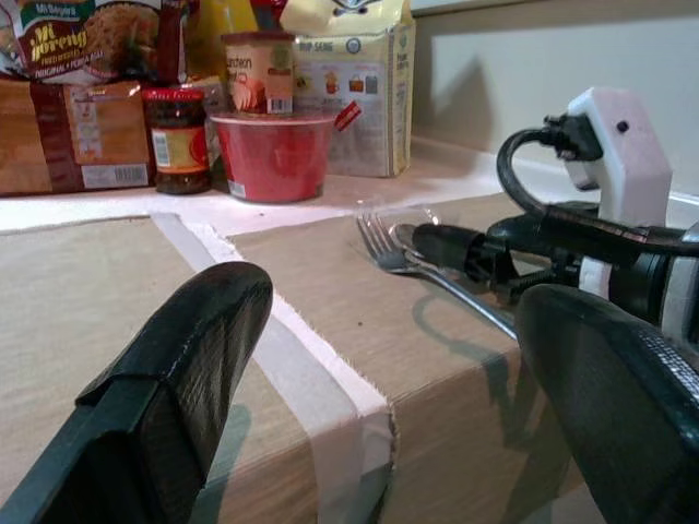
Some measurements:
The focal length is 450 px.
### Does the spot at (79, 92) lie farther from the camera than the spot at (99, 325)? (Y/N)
Y

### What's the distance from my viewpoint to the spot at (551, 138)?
0.20 m

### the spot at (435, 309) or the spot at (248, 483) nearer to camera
The spot at (248, 483)

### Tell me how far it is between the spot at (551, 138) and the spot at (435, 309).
0.11 m

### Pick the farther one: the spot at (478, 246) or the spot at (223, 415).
The spot at (478, 246)

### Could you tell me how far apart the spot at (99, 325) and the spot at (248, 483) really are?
0.14 m

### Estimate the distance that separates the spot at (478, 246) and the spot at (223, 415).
0.22 m

